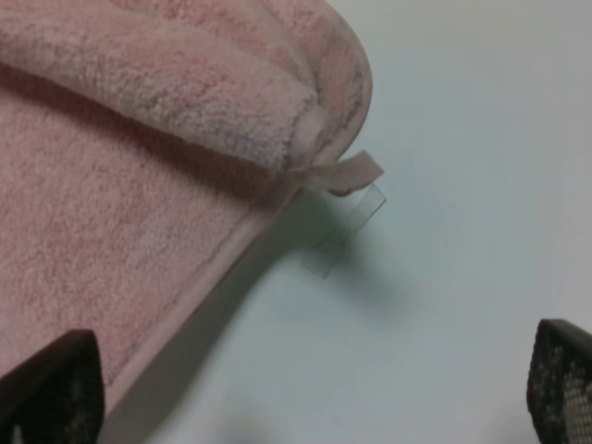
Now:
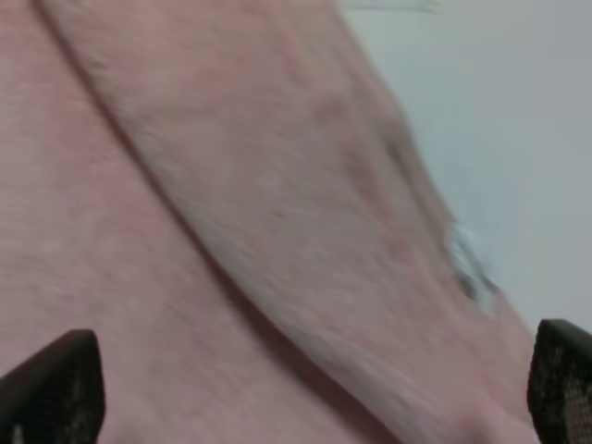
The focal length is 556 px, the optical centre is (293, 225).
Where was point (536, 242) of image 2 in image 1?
out of view
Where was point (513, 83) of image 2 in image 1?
out of view
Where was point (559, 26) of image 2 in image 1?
out of view
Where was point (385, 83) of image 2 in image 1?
out of view
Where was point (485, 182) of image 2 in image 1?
out of view
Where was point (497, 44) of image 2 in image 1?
out of view
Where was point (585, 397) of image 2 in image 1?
on the gripper
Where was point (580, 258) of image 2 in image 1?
out of view
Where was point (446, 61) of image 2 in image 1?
out of view
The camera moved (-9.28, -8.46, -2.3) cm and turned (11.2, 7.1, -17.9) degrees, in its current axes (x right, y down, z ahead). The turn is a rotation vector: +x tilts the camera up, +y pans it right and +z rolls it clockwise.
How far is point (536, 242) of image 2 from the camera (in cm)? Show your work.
Match in image 1: out of view, so can't triangulate
Estimated depth ≈ 26.2 cm
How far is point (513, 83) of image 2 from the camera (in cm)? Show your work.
Match in image 1: out of view, so can't triangulate
Estimated depth ≈ 27.4 cm
